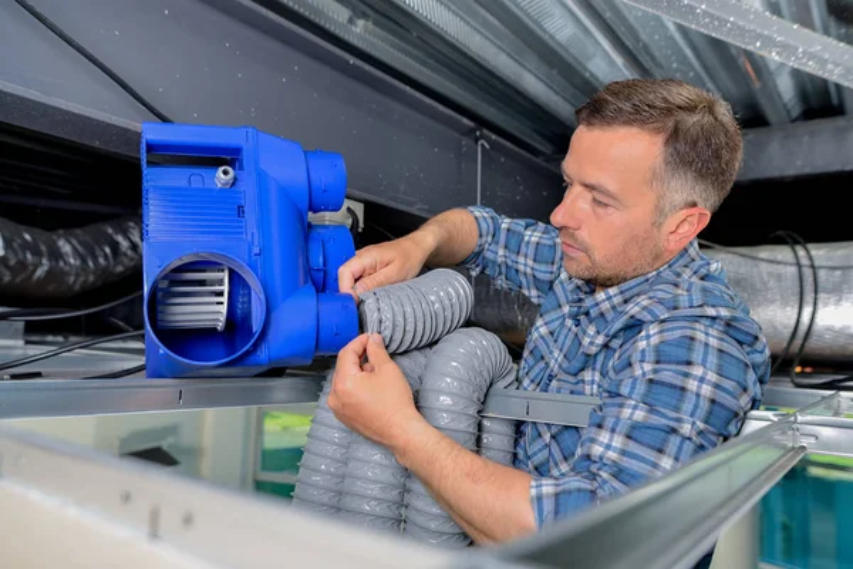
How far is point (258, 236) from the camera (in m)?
0.851
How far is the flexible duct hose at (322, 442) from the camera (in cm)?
92.0
